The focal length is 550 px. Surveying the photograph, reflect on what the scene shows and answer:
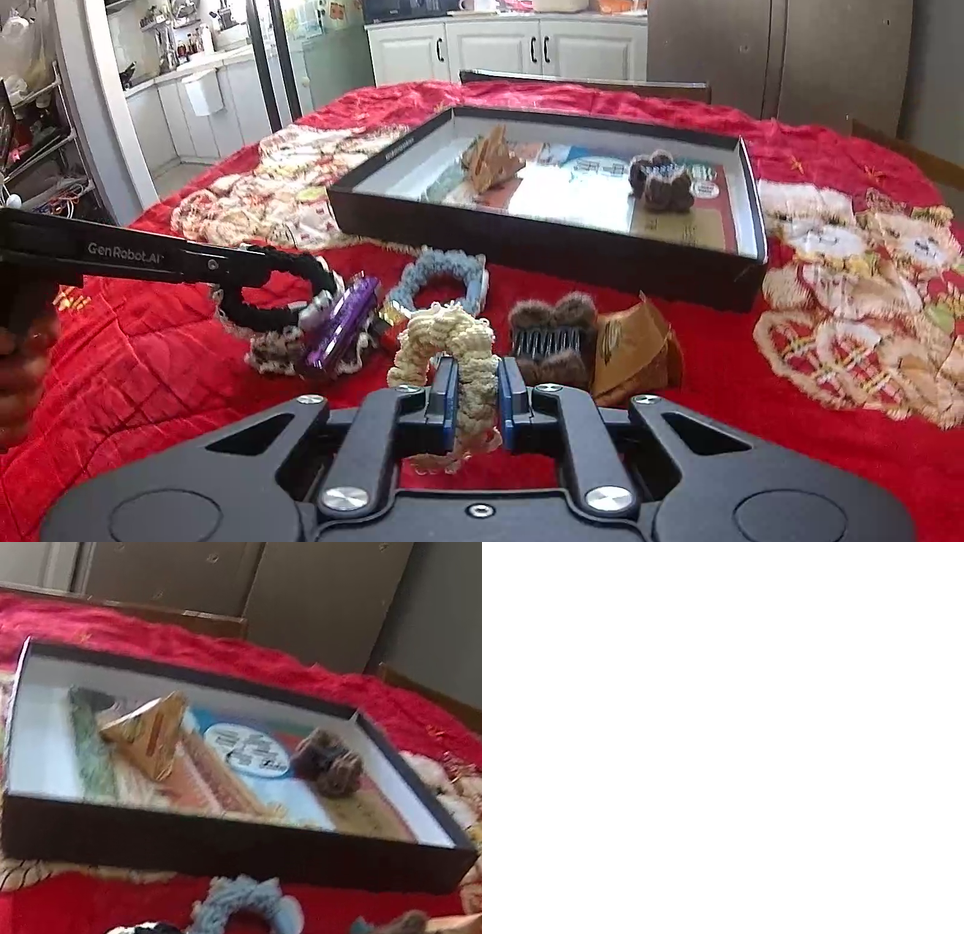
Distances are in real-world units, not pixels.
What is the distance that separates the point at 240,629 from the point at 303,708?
0.292 metres

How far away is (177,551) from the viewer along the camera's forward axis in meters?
1.406

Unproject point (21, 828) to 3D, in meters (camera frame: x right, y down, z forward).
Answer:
(-0.105, 0.042, 0.245)

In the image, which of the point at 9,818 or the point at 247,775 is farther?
the point at 247,775

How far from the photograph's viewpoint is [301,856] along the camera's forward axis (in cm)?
30.6

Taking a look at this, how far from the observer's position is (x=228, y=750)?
0.428 meters

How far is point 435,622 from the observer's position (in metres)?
1.568

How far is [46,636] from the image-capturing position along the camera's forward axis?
0.524 metres

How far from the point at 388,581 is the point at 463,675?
384mm

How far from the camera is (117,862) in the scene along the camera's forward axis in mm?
273

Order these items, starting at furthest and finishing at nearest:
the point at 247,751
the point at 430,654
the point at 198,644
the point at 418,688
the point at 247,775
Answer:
1. the point at 430,654
2. the point at 418,688
3. the point at 198,644
4. the point at 247,751
5. the point at 247,775

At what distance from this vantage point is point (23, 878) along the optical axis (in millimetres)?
244

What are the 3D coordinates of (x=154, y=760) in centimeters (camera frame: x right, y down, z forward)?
(-5.6, 1.4, 35.2)

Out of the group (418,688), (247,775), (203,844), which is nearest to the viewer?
(203,844)

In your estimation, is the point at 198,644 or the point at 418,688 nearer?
the point at 198,644

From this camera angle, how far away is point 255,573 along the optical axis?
149.7cm

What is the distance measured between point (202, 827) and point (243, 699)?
9.11 inches

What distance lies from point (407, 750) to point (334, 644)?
3.693 ft

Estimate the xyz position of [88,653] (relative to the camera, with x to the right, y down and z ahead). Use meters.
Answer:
(-0.122, -0.071, 0.428)

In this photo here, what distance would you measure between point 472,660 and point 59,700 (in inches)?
51.77

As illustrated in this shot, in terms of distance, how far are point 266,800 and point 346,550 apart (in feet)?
4.384

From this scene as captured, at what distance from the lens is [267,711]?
0.501m

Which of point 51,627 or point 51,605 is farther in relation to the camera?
point 51,605
